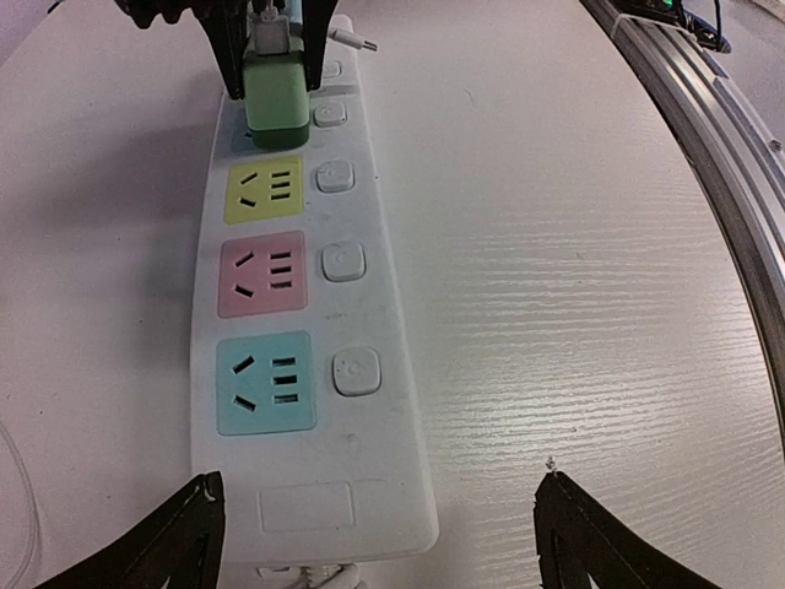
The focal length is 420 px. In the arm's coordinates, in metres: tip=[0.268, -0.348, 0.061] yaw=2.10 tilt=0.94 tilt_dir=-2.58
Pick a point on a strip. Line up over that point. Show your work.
Strip: pixel (369, 455)
Where the gripper would land: (382, 502)
Gap right in the image: about -0.004 m
Gap up in the image: about 0.015 m
Image right, in the arm's axes = (cos(yaw), sin(yaw)) = (cos(2.10), sin(2.10)) = (-0.505, 0.863)
Image up, in the arm's axes = (-sin(yaw), cos(yaw)) = (-0.863, -0.505)
Move = gap right * image right + gap up * image up = -0.004 * (-0.505, 0.863) + 0.015 * (-0.863, -0.505) = (-0.011, -0.011) m
Goal = tip + move = (0.268, -0.348) + (-0.011, -0.011) = (0.257, -0.359) m
Distance to move = sqrt((-0.011)^2 + (-0.011)^2) = 0.016 m
Lined up to begin with (within 0.02 m)? 0.016 < 0.02, so yes
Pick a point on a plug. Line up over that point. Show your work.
Plug: pixel (276, 100)
Where the gripper would land: (382, 502)
Gap right in the image: about -0.042 m
Gap up in the image: about 0.143 m
Image right, in the arm's axes = (cos(yaw), sin(yaw)) = (cos(2.10), sin(2.10)) = (-0.505, 0.863)
Image up, in the arm's axes = (-sin(yaw), cos(yaw)) = (-0.863, -0.505)
Move = gap right * image right + gap up * image up = -0.042 * (-0.505, 0.863) + 0.143 * (-0.863, -0.505) = (-0.102, -0.108) m
Goal = tip + move = (0.268, -0.348) + (-0.102, -0.108) = (0.166, -0.456) m
Distance to move = sqrt((-0.102)^2 + (-0.108)^2) = 0.149 m
Lined up to begin with (within 0.02 m)? 0.149 >= 0.02, so no
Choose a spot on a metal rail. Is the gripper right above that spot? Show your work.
Metal rail: pixel (712, 136)
Where the gripper would land: (382, 502)
Gap right in the image: about 0.232 m
Gap up in the image: about 0.201 m
Image right, in the arm's axes = (cos(yaw), sin(yaw)) = (cos(2.10), sin(2.10)) = (-0.505, 0.863)
Image up, in the arm's axes = (-sin(yaw), cos(yaw)) = (-0.863, -0.505)
Move = gap right * image right + gap up * image up = 0.232 * (-0.505, 0.863) + 0.201 * (-0.863, -0.505) = (-0.291, 0.099) m
Goal = tip + move = (0.268, -0.348) + (-0.291, 0.099) = (-0.023, -0.249) m
Distance to move = sqrt((-0.291)^2 + 0.099^2) = 0.307 m
Lined up (within 0.02 m)? 0.307 >= 0.02, so no
